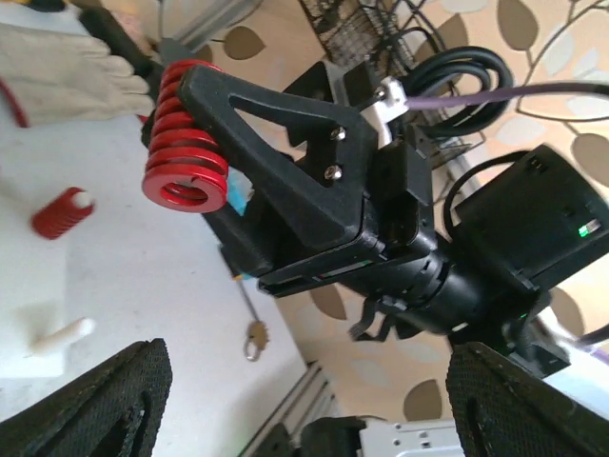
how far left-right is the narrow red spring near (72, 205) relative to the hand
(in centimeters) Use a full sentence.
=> To line the gripper up with the narrow red spring near (72, 205), it needs to move 21.6 cm left.
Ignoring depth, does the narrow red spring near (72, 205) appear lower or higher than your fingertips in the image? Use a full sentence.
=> The narrow red spring near (72, 205) is higher in the image.
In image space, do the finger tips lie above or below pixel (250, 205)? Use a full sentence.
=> In the picture, the finger tips are below pixel (250, 205).
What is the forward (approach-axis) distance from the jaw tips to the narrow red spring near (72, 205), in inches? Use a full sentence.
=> Projected onto the approach axis, the distance from the fingertips to the narrow red spring near (72, 205) comes to 9.2 in.
